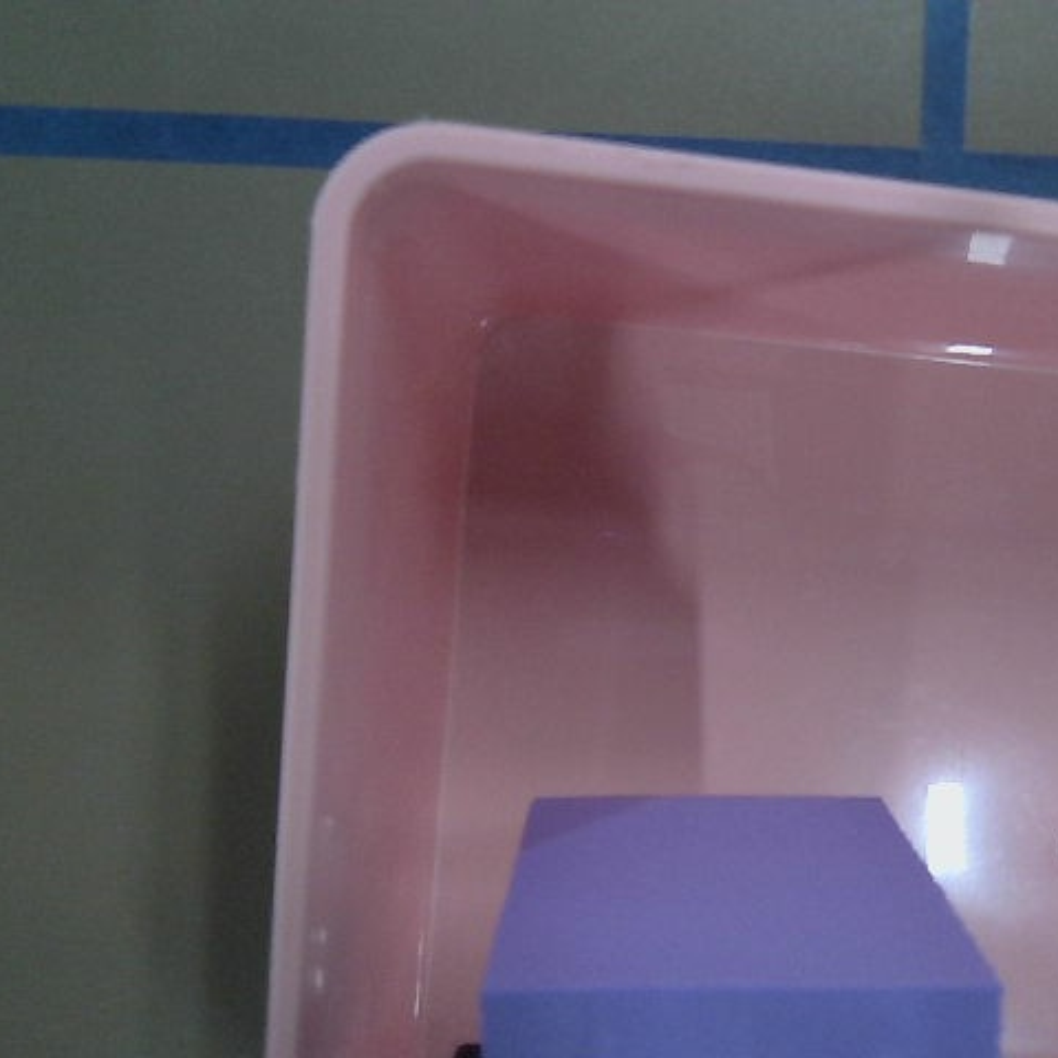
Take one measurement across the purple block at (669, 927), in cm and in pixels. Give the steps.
True size ≈ 5.7 cm
Endpoints: (499, 927), (962, 927)
Apparent size = 962 - 499 = 463 px
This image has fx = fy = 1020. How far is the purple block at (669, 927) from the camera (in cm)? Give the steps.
Distance from the camera = focal length · true size / apparent size = 1020 · 5.7 / 463 = 12.6 cm
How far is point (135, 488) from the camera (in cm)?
22.3
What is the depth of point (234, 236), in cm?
21.8
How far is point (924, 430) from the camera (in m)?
0.23
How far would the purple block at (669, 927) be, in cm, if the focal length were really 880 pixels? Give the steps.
Distance from the camera = focal length · true size / apparent size = 880 · 5.7 / 463 = 10.8 cm
